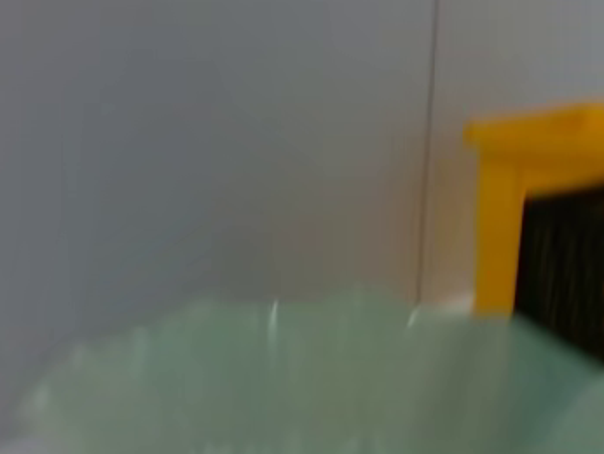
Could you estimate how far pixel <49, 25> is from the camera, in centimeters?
45.4 centimeters.
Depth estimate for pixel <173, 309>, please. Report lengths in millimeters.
525 millimeters.
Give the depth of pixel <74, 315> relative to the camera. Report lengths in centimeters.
48.6 centimeters.
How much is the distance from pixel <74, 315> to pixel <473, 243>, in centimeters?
29.9 centimeters.
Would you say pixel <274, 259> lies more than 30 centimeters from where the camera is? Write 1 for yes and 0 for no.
1
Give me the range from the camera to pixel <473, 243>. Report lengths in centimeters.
69.1 centimeters.
